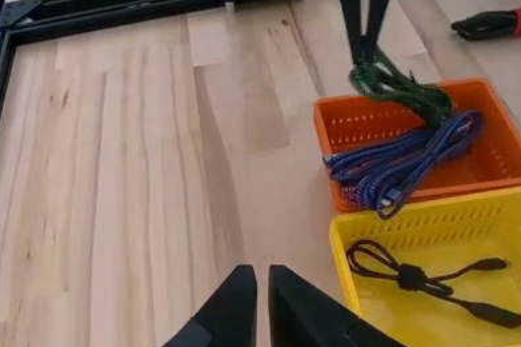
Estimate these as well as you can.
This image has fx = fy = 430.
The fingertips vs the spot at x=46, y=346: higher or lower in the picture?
higher
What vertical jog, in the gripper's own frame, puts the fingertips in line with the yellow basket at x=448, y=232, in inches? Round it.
down by 3 in
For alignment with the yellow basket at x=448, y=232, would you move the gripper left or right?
right
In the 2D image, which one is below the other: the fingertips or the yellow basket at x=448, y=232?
the fingertips
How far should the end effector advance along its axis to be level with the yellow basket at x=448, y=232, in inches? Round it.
9 in
